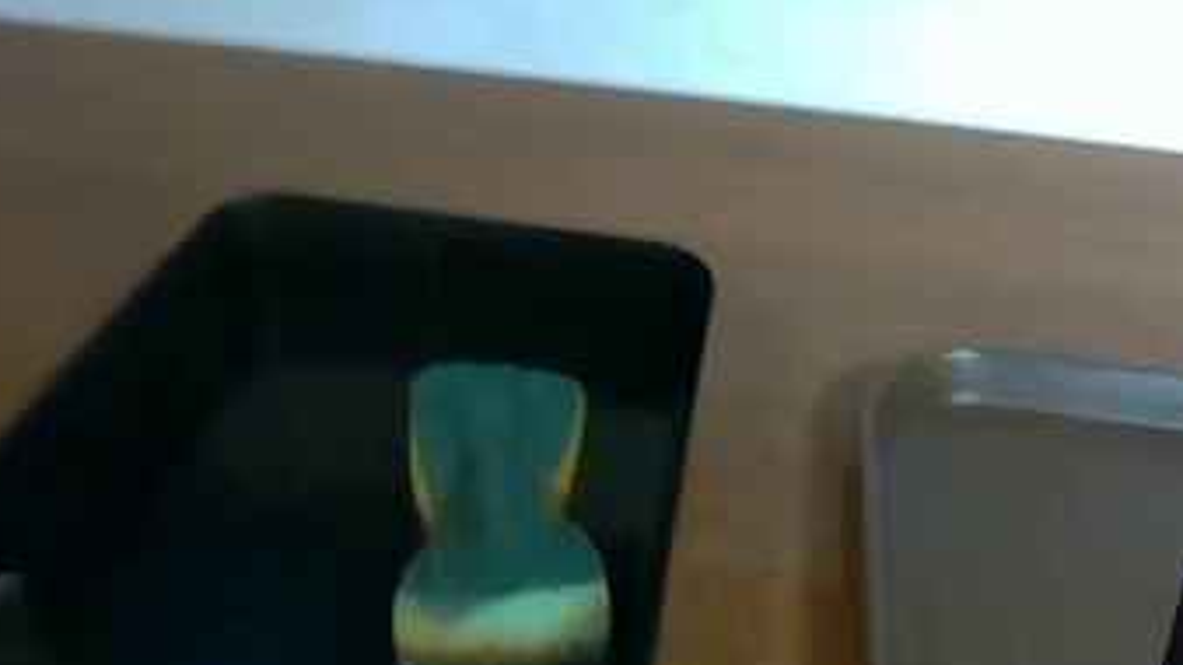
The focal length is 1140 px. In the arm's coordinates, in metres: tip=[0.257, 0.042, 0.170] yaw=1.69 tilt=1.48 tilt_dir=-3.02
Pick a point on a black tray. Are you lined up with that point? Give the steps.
Black tray: pixel (190, 505)
Spot straight below the gripper: below the image
Gap right in the image ~ -0.123 m
Gap up in the image ~ 0.193 m
Image right, in the arm's axes = (cos(yaw), sin(yaw)) = (cos(1.69), sin(1.69)) = (-0.119, 0.993)
Image up, in the arm's axes = (-sin(yaw), cos(yaw)) = (-0.993, -0.119)
Move = gap right * image right + gap up * image up = -0.123 * (-0.119, 0.993) + 0.193 * (-0.993, -0.119) = (-0.177, -0.145) m
New position = tip + move = (0.257, 0.042) + (-0.177, -0.145) = (0.080, -0.103) m
Distance to move = sqrt((-0.177)**2 + (-0.145)**2) = 0.229 m
Lined up (within 0.02 m)? 0.229 >= 0.02, so no
